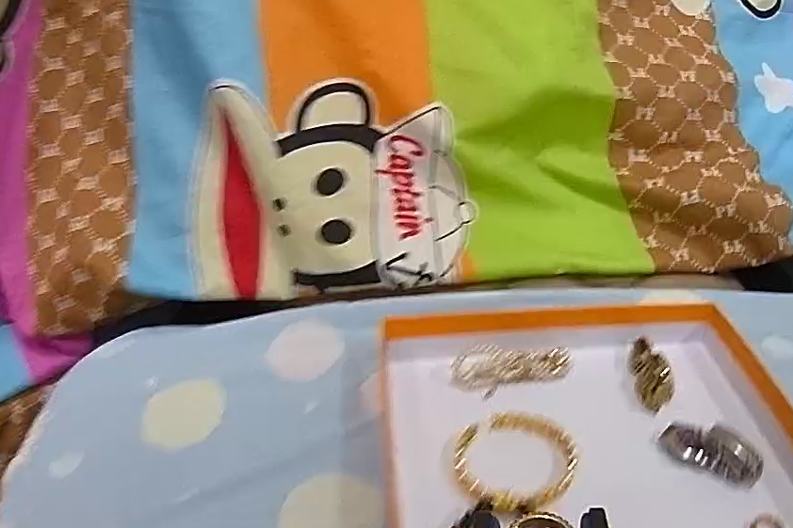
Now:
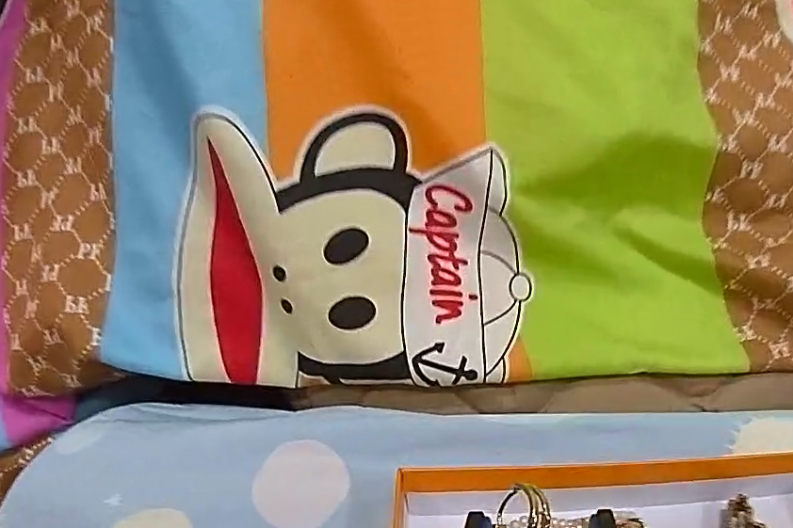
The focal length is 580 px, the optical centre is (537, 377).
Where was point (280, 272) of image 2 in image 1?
[279, 203]
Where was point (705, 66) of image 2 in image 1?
[604, 34]
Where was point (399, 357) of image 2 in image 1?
[373, 265]
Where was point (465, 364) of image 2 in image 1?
[424, 269]
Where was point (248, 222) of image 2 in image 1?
[253, 167]
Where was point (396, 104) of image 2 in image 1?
[363, 75]
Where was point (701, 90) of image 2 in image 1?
[601, 53]
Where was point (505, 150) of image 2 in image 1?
[448, 107]
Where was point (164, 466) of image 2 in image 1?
[192, 351]
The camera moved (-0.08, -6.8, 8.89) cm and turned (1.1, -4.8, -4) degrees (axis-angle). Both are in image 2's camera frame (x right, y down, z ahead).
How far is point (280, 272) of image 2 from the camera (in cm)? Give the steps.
Same point in image 1: (279, 203)
Lens distortion: too large to triangulate
Depth by eye ≈ 28.7 cm
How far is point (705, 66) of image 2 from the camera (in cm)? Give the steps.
Same point in image 1: (604, 34)
Lens distortion: too large to triangulate
Depth by eye ≈ 34.3 cm
